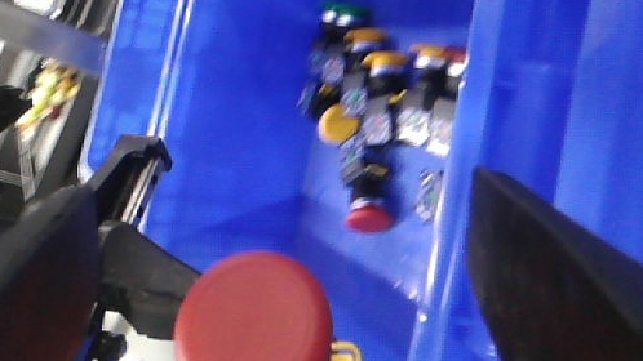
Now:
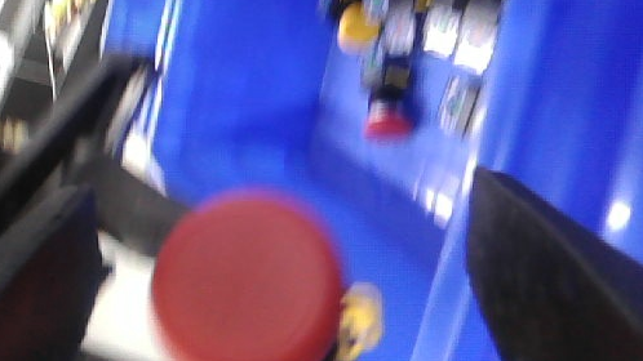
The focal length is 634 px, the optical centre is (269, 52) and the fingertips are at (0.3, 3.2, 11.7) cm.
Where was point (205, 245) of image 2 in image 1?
[219, 294]
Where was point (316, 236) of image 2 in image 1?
[310, 281]
